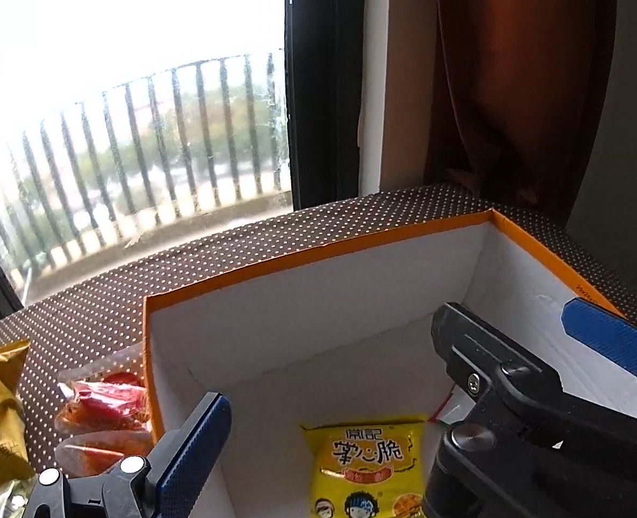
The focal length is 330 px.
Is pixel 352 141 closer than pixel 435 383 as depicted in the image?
No

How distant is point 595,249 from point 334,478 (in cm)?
73.3

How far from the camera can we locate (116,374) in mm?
263

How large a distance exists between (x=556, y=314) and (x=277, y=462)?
0.788ft

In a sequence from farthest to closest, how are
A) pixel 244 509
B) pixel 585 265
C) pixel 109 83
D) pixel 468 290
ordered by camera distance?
pixel 109 83
pixel 585 265
pixel 468 290
pixel 244 509

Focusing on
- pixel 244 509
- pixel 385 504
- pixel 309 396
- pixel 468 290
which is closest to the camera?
pixel 385 504

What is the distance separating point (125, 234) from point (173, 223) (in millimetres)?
105

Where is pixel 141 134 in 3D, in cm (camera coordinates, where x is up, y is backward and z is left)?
(23.2, -51.2, 32.1)

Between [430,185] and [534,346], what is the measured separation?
14.86 inches

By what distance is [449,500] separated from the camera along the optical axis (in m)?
0.046

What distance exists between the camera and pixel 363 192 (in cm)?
64.0

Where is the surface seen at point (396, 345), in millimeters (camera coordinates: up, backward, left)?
(-76, -283, -69)

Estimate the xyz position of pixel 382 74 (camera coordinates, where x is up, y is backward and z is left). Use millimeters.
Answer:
(298, -470, -92)

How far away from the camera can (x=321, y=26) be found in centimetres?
46.4

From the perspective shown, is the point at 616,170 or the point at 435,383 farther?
the point at 616,170

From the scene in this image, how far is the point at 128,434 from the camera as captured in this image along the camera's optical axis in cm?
19.3

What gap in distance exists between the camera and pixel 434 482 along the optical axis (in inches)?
1.93

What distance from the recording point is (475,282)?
295 mm

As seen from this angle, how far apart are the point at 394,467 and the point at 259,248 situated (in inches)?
12.60

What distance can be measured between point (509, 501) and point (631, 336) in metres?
0.101

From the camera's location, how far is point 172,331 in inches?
7.87

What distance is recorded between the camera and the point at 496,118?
0.411m

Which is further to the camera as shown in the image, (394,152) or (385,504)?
(394,152)
